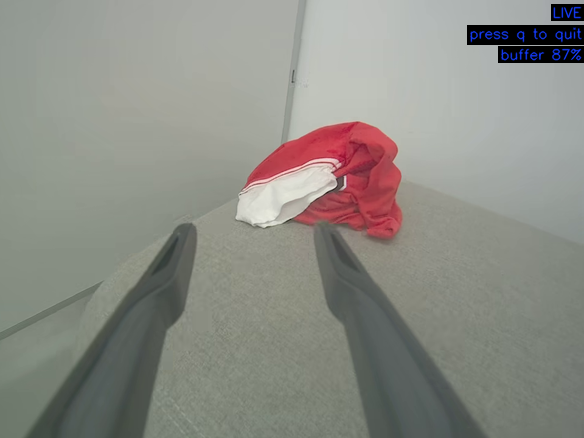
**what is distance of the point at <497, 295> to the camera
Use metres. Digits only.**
0.300

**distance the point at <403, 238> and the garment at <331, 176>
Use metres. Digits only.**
0.114

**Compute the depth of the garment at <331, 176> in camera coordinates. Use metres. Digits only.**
0.358

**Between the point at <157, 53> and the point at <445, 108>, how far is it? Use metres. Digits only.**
0.592

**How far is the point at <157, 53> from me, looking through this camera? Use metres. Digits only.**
0.474

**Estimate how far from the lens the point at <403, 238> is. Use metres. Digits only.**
0.365

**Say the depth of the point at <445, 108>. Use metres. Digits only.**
0.656

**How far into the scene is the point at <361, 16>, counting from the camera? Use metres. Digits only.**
0.677

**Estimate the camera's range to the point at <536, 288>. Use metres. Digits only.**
0.314

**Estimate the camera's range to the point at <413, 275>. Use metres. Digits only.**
0.312

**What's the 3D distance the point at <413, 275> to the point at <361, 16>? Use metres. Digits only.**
0.643

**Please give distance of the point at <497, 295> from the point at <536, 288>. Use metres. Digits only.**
0.052

